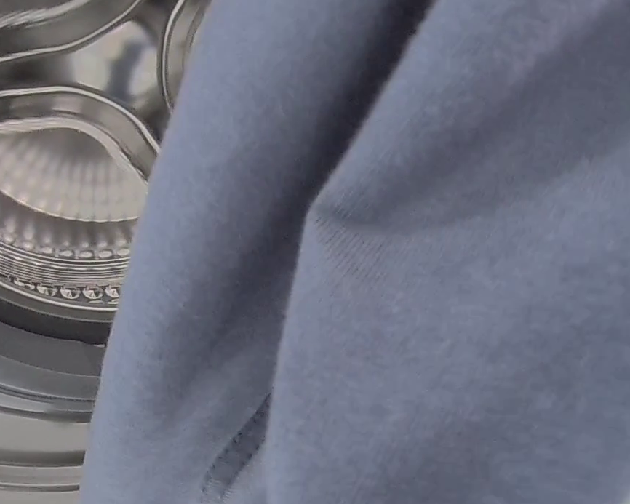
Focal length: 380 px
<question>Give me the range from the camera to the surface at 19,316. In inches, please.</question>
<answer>7.4 in</answer>
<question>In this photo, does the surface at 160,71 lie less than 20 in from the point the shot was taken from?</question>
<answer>yes</answer>
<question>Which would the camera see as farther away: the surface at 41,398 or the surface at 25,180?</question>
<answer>the surface at 25,180</answer>
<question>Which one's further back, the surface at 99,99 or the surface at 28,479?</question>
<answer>the surface at 99,99</answer>
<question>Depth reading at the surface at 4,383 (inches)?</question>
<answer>5.8 in</answer>
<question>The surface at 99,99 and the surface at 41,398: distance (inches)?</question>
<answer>12.3 in</answer>
